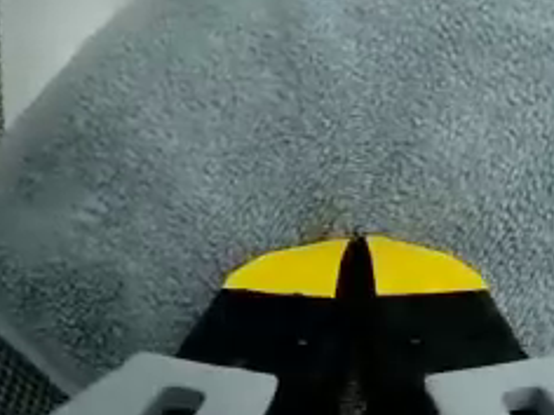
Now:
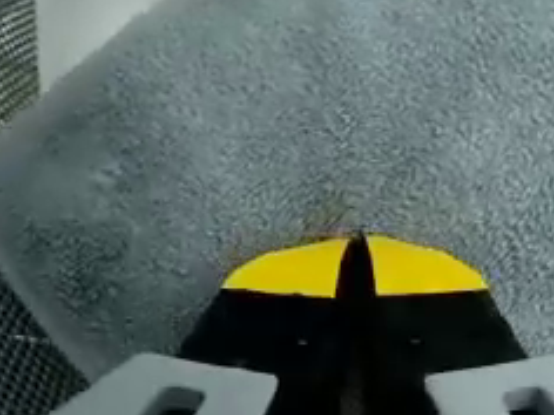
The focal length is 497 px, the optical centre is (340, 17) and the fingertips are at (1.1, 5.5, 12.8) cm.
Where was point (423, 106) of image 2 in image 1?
[399, 100]
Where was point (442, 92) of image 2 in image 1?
[416, 83]
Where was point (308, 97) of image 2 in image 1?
[283, 104]
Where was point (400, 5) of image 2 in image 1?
[362, 0]
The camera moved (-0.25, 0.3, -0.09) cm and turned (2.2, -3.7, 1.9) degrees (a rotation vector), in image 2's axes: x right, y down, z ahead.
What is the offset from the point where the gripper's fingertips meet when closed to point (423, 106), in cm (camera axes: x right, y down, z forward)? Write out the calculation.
Same point in image 1: (399, 100)
Lens distortion: too large to triangulate
Estimated depth ≈ 13.9 cm
Right of the camera = (x - centre x) * depth / focal length = (423 - 340) * 13.9 / 497 = 2.3 cm
Down from the camera = (y - centre y) * depth / focal length = (106 - 17) * 13.9 / 497 = 2.5 cm
From the fingertips = (right, down, depth) - fingertips = (2.3, 2.5, 13.9) - (1.1, 5.5, 12.8) = (1.2, -3.0, 1.1) cm
Between the fingers? no
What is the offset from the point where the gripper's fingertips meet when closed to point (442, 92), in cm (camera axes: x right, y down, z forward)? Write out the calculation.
Same point in image 1: (416, 83)
Lens distortion: too large to triangulate
Estimated depth ≈ 14.1 cm
Right of the camera = (x - centre x) * depth / focal length = (442 - 340) * 14.1 / 497 = 2.9 cm
Down from the camera = (y - centre y) * depth / focal length = (92 - 17) * 14.1 / 497 = 2.1 cm
From the fingertips = (right, down, depth) - fingertips = (2.9, 2.1, 14.1) - (1.1, 5.5, 12.8) = (1.8, -3.4, 1.3) cm
Between the fingers? no
